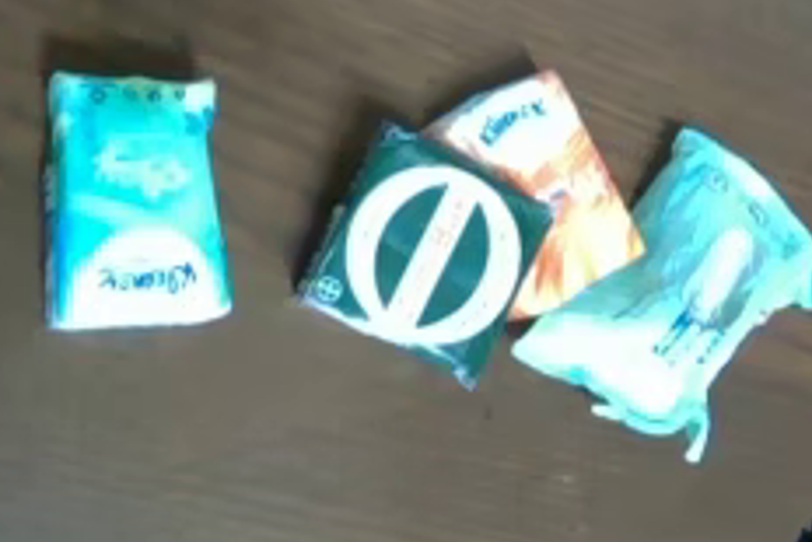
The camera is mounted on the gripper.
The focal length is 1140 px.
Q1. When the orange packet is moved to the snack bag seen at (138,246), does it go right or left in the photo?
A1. left

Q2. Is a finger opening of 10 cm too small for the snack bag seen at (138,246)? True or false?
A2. false

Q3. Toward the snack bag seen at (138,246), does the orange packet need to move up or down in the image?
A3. down

